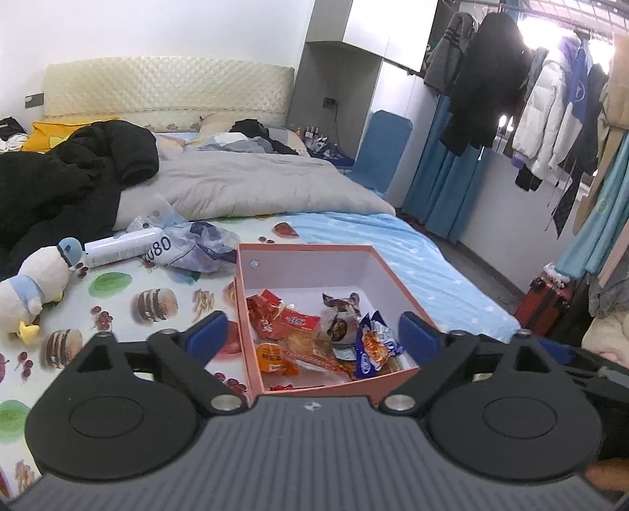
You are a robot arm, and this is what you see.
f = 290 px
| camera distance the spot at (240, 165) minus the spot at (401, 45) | -0.54m |
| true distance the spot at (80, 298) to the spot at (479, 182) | 2.51m |
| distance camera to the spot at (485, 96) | 1.11m |
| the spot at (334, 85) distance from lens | 2.07m |
